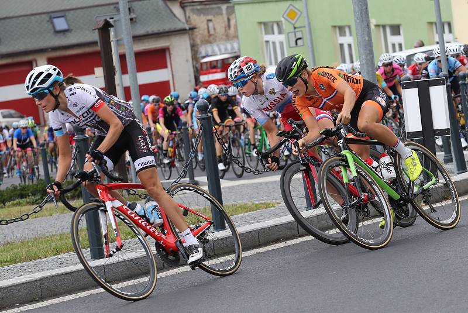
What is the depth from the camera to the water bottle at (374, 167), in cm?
1580.8
